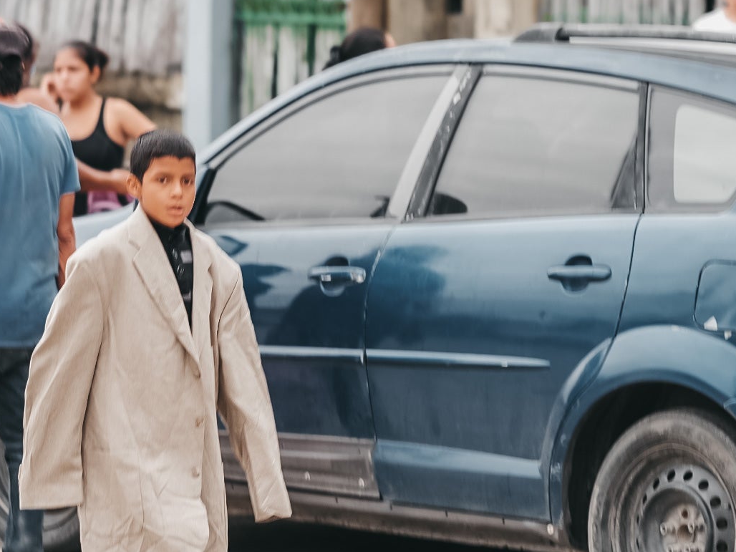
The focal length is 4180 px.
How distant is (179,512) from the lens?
34.1 ft

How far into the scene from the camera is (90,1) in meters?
29.3

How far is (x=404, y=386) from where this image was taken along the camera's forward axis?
12255 mm

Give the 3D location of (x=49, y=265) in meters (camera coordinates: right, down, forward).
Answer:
(-1.01, -0.03, 13.20)

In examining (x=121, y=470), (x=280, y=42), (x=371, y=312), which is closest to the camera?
(x=121, y=470)

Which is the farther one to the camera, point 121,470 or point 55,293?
point 55,293

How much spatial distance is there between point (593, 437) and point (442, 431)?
533 mm

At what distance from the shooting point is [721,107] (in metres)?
11.5

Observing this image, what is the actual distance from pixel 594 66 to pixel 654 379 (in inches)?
51.9

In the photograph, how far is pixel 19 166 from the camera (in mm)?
12964

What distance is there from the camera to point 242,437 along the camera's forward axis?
10.6 metres

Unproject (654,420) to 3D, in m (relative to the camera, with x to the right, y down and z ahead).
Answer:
(0.77, 0.39, 11.30)

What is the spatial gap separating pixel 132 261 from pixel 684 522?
69.5 inches

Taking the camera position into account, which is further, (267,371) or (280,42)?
(280,42)

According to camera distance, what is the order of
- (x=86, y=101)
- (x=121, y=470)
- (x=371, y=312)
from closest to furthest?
(x=121, y=470)
(x=371, y=312)
(x=86, y=101)

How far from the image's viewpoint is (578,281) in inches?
453

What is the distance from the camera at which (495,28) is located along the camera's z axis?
22.6 metres

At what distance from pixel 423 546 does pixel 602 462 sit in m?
3.10

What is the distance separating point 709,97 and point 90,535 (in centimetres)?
223

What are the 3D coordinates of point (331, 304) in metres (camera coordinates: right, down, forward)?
(-0.11, 0.09, 12.63)

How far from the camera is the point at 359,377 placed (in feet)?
40.9

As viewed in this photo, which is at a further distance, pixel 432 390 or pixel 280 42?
pixel 280 42

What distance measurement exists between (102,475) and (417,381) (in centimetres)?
188
